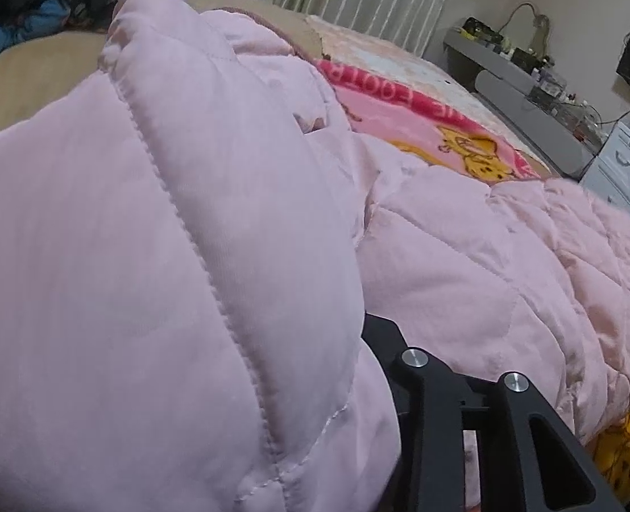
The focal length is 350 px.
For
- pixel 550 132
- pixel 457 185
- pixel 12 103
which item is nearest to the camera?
pixel 457 185

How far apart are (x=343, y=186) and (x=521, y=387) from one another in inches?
4.41

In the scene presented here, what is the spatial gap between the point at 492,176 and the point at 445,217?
0.540 meters

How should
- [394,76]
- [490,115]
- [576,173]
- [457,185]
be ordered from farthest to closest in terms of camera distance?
[576,173]
[490,115]
[394,76]
[457,185]

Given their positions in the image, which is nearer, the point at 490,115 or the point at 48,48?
the point at 48,48

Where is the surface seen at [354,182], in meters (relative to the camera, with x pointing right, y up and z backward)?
(0.019, 0.034, -0.164)

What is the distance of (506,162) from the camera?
2.263ft

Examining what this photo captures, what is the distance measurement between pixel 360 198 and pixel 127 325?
4.92 inches

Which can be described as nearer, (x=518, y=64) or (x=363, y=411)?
(x=363, y=411)

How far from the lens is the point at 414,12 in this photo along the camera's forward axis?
2.255 m

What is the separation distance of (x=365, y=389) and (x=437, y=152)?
58.5 cm

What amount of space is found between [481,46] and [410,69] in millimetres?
1541

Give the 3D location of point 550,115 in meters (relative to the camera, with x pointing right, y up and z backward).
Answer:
(1.554, 0.824, -1.744)

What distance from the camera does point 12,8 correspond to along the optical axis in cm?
33.5

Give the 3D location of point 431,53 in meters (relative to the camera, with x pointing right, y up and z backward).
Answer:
(1.072, 1.714, -2.572)

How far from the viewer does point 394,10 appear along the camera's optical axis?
2274mm

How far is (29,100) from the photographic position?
0.299 m

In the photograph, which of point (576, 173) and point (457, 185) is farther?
point (576, 173)

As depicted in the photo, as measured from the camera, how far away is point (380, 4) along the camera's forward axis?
87.69 inches

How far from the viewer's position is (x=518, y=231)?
187 millimetres

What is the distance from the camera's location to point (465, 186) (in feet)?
0.640

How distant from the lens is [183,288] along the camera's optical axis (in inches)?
2.04

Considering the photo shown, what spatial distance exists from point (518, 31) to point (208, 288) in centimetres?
325.1
